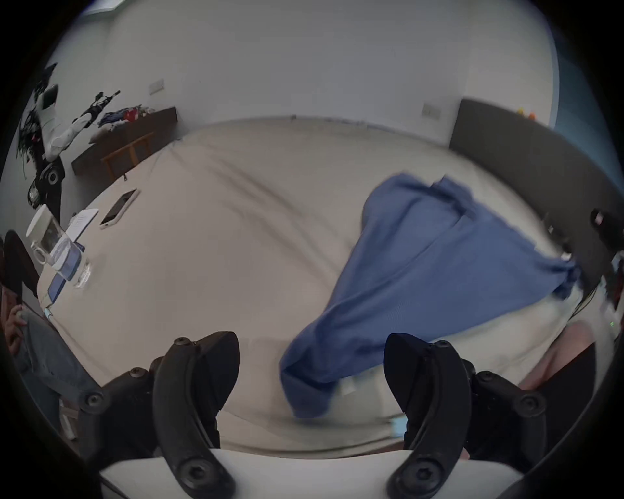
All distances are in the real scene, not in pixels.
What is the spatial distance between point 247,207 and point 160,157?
0.657m

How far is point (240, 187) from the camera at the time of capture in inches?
11.84

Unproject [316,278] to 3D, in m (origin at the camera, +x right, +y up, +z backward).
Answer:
(0.004, -0.028, -0.182)

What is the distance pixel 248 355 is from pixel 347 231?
17.7cm

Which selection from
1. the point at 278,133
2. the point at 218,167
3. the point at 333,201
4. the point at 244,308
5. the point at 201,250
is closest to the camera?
the point at 244,308

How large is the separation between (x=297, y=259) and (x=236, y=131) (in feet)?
2.674

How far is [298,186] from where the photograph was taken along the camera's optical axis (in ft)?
1.006

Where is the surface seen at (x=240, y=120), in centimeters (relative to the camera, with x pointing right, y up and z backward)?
(-47.8, 86.7, -97.8)

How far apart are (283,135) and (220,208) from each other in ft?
1.624

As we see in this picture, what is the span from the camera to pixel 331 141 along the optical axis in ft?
1.786

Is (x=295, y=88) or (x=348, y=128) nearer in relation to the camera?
(x=348, y=128)

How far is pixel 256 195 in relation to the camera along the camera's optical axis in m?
0.282

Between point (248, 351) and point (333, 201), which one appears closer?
point (248, 351)

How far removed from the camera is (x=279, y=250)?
205 millimetres

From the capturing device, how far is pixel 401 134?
2.799ft

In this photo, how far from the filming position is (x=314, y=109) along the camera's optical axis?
1044mm

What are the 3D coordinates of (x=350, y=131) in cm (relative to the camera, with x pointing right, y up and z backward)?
(17.2, 54.3, -71.9)

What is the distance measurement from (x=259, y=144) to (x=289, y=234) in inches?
17.65

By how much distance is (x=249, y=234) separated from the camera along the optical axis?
221 millimetres

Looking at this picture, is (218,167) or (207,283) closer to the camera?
(207,283)

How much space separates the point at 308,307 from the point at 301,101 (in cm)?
136.1

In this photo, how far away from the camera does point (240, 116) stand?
1046 mm

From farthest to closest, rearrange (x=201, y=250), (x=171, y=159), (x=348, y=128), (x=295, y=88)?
(x=295, y=88), (x=348, y=128), (x=171, y=159), (x=201, y=250)
